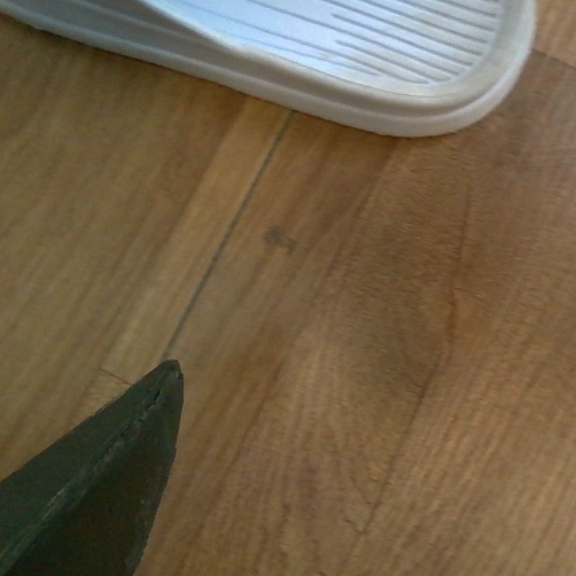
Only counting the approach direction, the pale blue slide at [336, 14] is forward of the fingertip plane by 13.0 cm.
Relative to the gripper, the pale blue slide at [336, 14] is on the left.
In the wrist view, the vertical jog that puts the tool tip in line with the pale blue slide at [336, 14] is 5.1 cm up.
